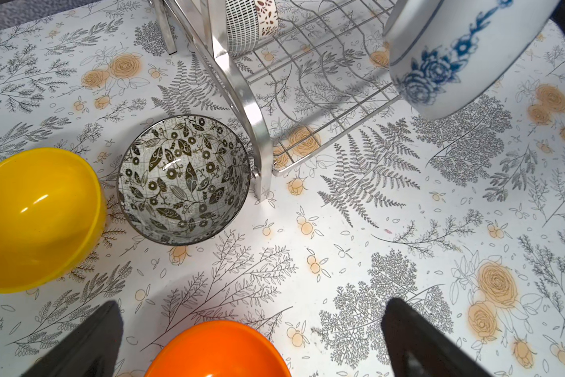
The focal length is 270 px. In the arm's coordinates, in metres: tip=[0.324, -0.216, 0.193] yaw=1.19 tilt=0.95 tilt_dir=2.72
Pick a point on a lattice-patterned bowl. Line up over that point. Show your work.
Lattice-patterned bowl: pixel (238, 15)
Where the gripper would land: (239, 310)
Error right in the picture ~ -0.007 m
Error up in the picture ~ 0.229 m
Picture right, in the arm's axes = (cos(yaw), sin(yaw)) = (cos(1.19), sin(1.19)) = (0.372, 0.928)
Picture up, in the arm's axes = (-sin(yaw), cos(yaw)) = (-0.928, 0.372)
Move = error right * picture right + error up * picture up = -0.007 * (0.372, 0.928) + 0.229 * (-0.928, 0.372) = (-0.215, 0.079) m
Target = tip + move = (0.324, -0.216) + (-0.215, 0.079) = (0.109, -0.137) m
Length of the move = sqrt((-0.215)**2 + 0.079**2) = 0.229 m
Lined up already (within 0.02 m)? 0.229 >= 0.02, so no
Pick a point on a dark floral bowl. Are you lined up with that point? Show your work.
Dark floral bowl: pixel (184, 179)
Where the gripper would land: (239, 310)
Error right in the picture ~ -0.062 m
Error up in the picture ~ 0.116 m
Picture right, in the arm's axes = (cos(yaw), sin(yaw)) = (cos(1.19), sin(1.19)) = (0.372, 0.928)
Picture up, in the arm's axes = (-sin(yaw), cos(yaw)) = (-0.928, 0.372)
Move = error right * picture right + error up * picture up = -0.062 * (0.372, 0.928) + 0.116 * (-0.928, 0.372) = (-0.131, -0.014) m
Target = tip + move = (0.324, -0.216) + (-0.131, -0.014) = (0.193, -0.230) m
Length of the move = sqrt((-0.131)**2 + (-0.014)**2) = 0.132 m
Lined up (within 0.02 m)? 0.132 >= 0.02, so no
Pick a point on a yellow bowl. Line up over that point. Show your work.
Yellow bowl: pixel (28, 219)
Where the gripper would land: (239, 310)
Error right in the picture ~ -0.202 m
Error up in the picture ~ 0.071 m
Picture right, in the arm's axes = (cos(yaw), sin(yaw)) = (cos(1.19), sin(1.19)) = (0.372, 0.928)
Picture up, in the arm's axes = (-sin(yaw), cos(yaw)) = (-0.928, 0.372)
Move = error right * picture right + error up * picture up = -0.202 * (0.372, 0.928) + 0.071 * (-0.928, 0.372) = (-0.141, -0.161) m
Target = tip + move = (0.324, -0.216) + (-0.141, -0.161) = (0.183, -0.377) m
Length of the move = sqrt((-0.141)**2 + (-0.161)**2) = 0.214 m
Lined up already (within 0.02 m)? 0.214 >= 0.02, so no
